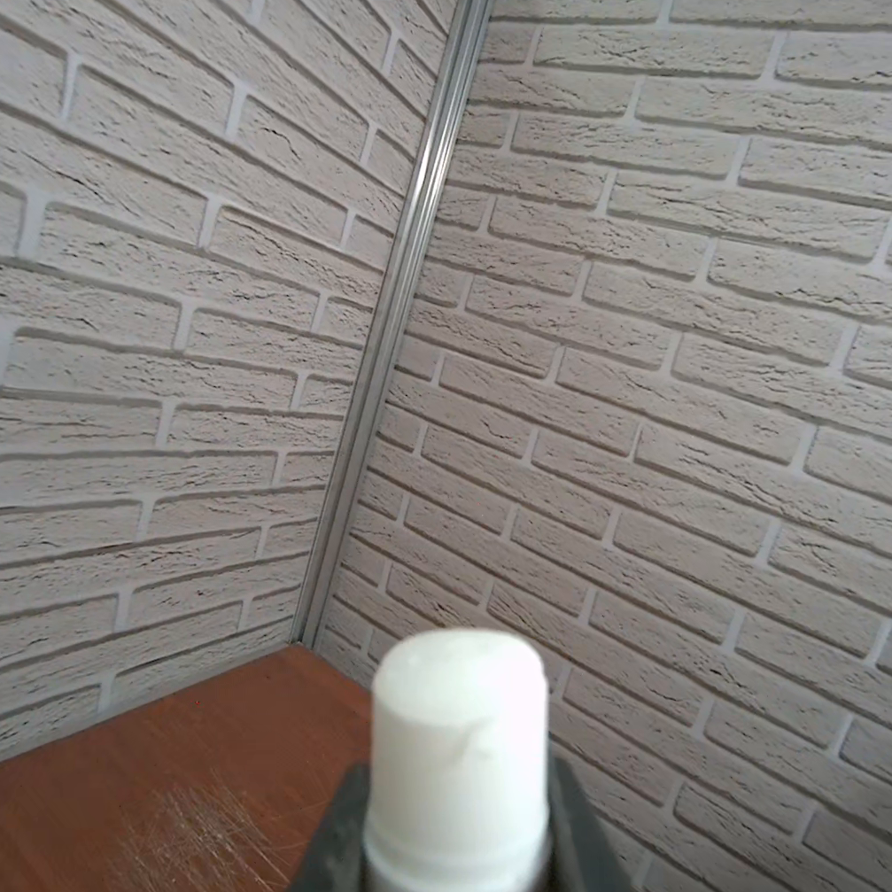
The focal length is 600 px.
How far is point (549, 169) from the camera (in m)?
0.698
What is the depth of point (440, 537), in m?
0.779
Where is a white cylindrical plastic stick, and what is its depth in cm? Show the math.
Pixel: (459, 813)
Edge pixels: (370, 791), (547, 795)
Size in the image = sqrt((547 - 370)^2 + (795 - 791)^2) = 177 px
Physical size ≈ 2.2 cm
Distance = focal length * physical size / size in the image = 600 * 2.2 / 177 = 7.5 cm
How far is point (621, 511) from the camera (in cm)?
66.4
